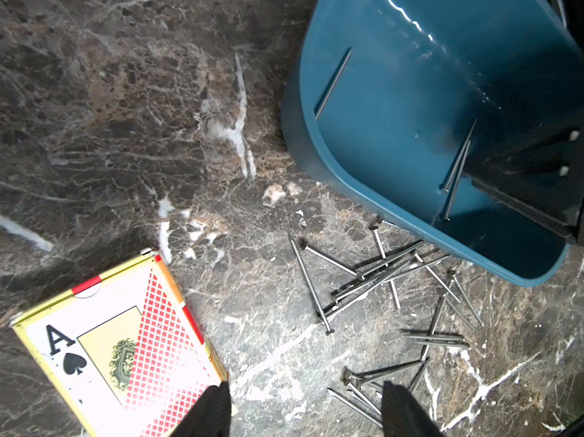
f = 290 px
Operator: Estimate the left/right move needed to align the gripper with the card box at pixel <115, 354>.
[a] right by 0.099 metres
[b] left by 0.099 metres
Robot: b
Operator: Is the nails at pixel <395, 276> further left than the gripper is?
[a] No
[b] Yes
Robot: a
Operator: How deep is the nails at pixel <395, 276> relative to the fingertips, in the gripper's pointing direction?
[a] 0.135 metres
[b] 0.072 metres
Robot: a
Operator: How far from the camera would you say the card box at pixel <115, 354> is?
[a] 0.253 metres
[b] 0.150 metres
Robot: b
